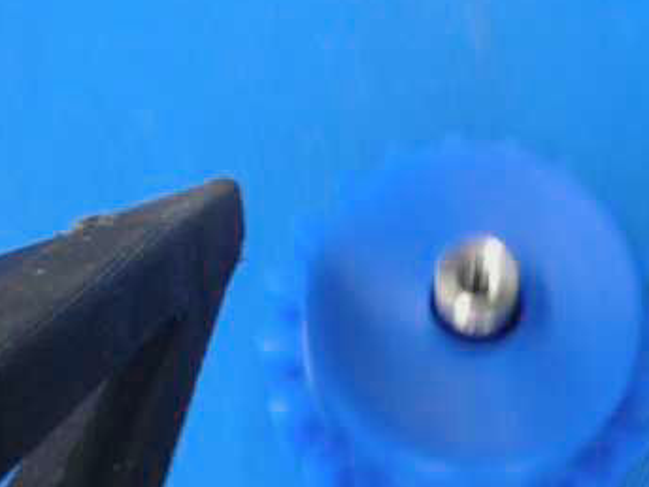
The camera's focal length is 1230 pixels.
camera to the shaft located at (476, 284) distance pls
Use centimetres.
about 17.3 cm
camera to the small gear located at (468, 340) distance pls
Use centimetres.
about 17.4 cm
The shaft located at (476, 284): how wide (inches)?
about 0.5 in
